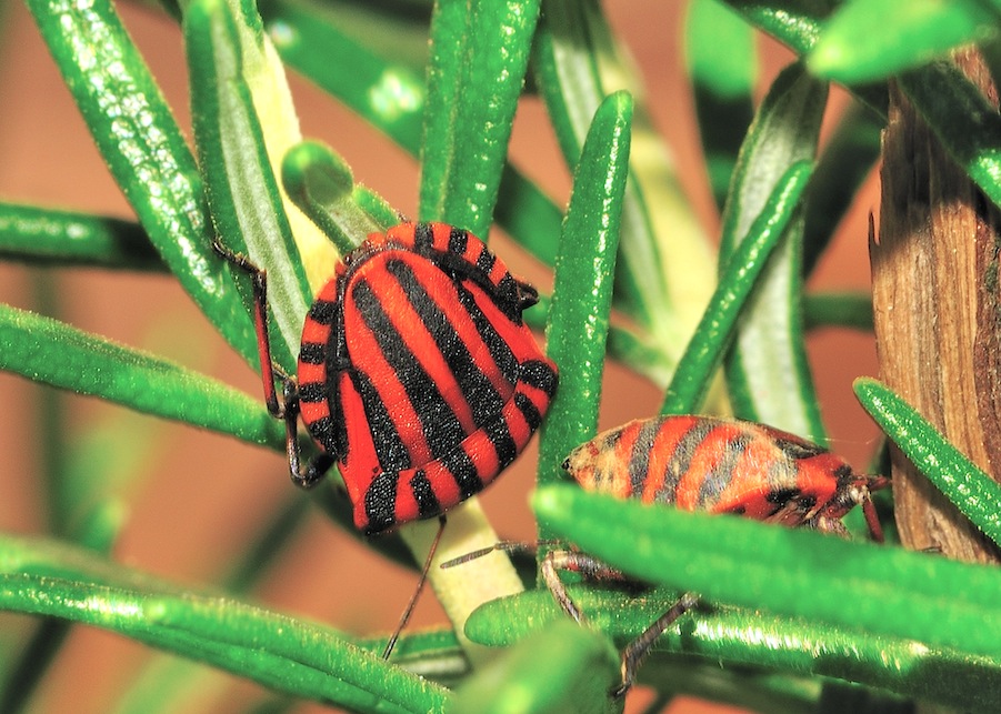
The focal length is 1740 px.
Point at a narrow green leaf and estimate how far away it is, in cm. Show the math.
Location: (584, 282)
Edges: (544, 535), (618, 92)
Size in the image = √((618 − 544)² + (535 − 92)²) = 449 px
Physical size ≈ 1.4 cm
Distance = focal length × physical size ÷ size in the image = 1740 × 1.4 ÷ 449 = 5.4 cm
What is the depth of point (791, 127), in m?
0.061
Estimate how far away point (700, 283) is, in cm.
7.6
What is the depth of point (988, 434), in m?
0.052
